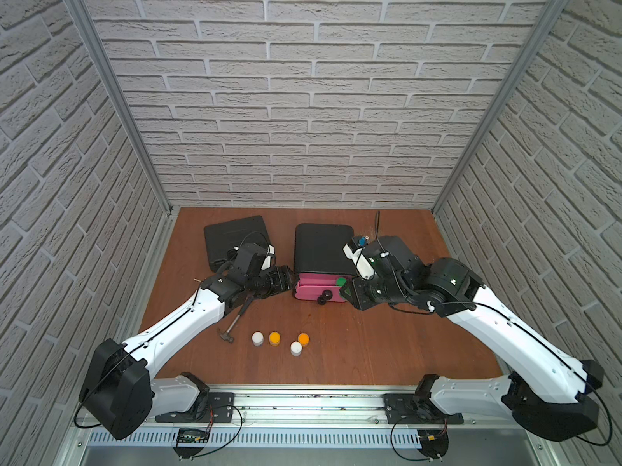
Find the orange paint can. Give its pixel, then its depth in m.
(303, 338), 0.853 m
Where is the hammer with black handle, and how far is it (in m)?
(226, 336), 0.872 m
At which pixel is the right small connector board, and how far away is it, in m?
(434, 442), 0.711 m
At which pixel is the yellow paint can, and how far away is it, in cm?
(274, 339), 84.9 cm
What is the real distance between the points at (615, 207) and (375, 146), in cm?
63.8
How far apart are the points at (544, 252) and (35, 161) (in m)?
1.232
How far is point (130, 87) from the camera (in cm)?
87.5
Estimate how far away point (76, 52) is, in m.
0.729
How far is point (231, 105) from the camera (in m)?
0.916
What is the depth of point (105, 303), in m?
0.855
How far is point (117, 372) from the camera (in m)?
0.468
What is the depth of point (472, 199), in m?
1.029
